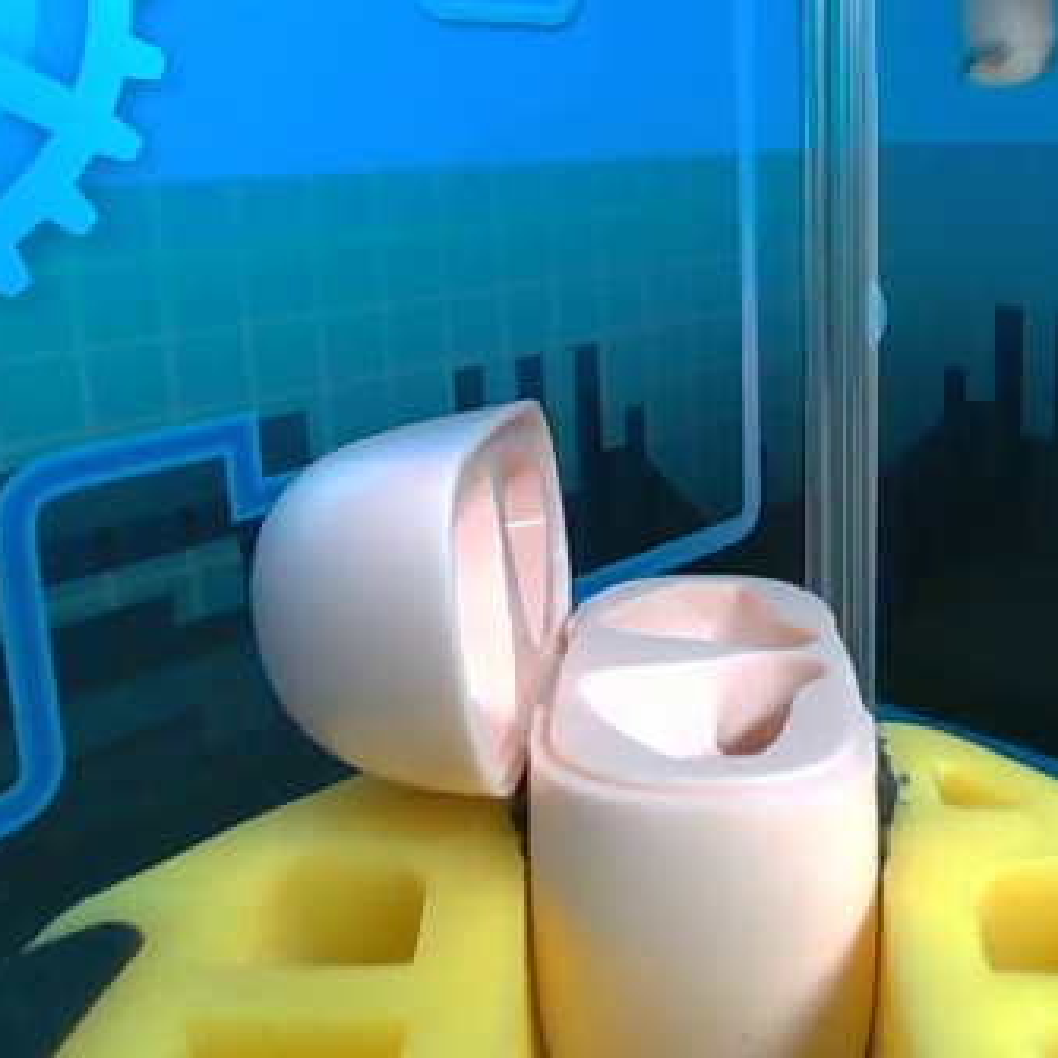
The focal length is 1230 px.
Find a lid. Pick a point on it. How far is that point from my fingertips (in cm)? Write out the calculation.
Where the fingertips would meet: at (708, 800), depth ≈ 9.3 cm
Lid: at (415, 563), depth ≈ 7.0 cm
Forward = object depth − fingertip depth = 7.0 − 9.3 = -2.3 cm
Right of the fingertips ≈ -1.7 cm
Down from the fingertips ≈ -2.2 cm
Straight-line distance = √(forward² + right² + down²) = √((-2.3)² + (-1.7)² + (-2.2)²) = 3.6 cm
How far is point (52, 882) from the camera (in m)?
0.516
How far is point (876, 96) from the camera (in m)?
0.840
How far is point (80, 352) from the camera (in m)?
0.510
